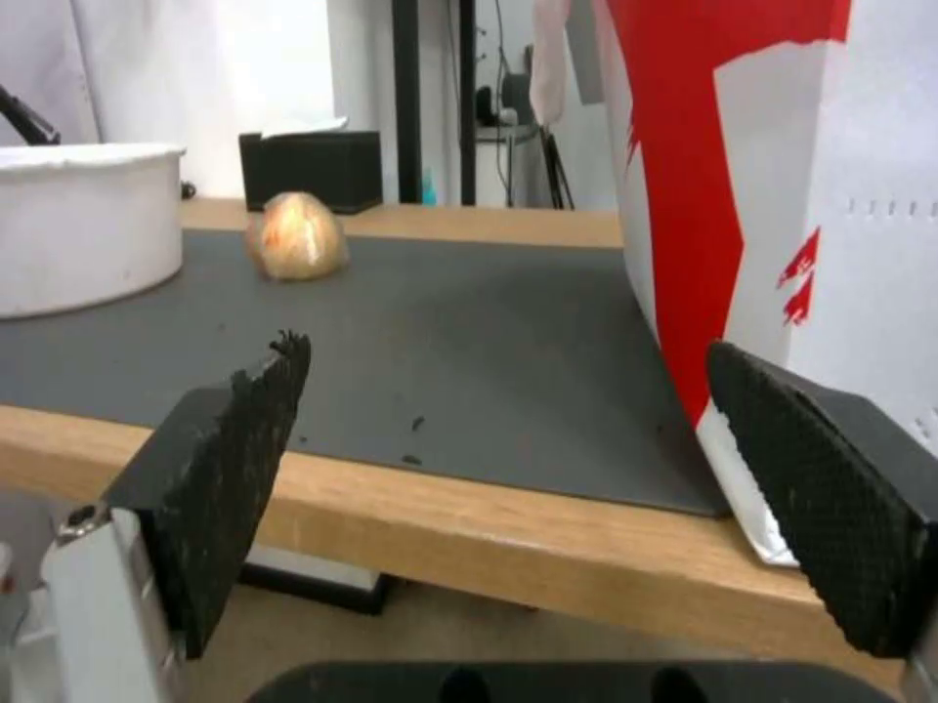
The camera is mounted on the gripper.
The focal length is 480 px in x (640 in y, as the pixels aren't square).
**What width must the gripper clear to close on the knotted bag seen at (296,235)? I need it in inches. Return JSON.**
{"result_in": 3.6}

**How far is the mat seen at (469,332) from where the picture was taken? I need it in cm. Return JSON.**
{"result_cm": 37.1}

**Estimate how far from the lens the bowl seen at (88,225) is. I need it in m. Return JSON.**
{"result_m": 0.380}

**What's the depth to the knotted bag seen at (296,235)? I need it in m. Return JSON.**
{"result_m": 0.446}

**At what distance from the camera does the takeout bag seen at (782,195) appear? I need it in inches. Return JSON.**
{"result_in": 6.3}

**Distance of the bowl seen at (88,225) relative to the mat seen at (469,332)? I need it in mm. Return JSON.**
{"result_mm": 316}

